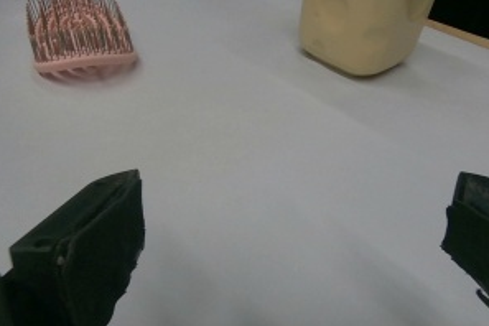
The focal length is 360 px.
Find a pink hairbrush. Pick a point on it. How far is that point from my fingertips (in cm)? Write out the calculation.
Where the fingertips would meet: pixel (286, 190), depth: about 11.2 cm
Pink hairbrush: pixel (78, 27), depth: about 26.9 cm
Forward = object depth - fingertip depth = 26.9 - 11.2 = 15.7 cm
Right of the fingertips: about -14.4 cm
Down from the fingertips: about -11.4 cm
Total distance = sqrt(forward^2 + right^2 + down^2) = sqrt(15.7^2 + (-14.4)^2 + (-11.4)^2) = 24.2 cm
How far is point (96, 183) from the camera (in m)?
0.08
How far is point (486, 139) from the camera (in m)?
0.24
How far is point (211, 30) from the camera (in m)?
0.34
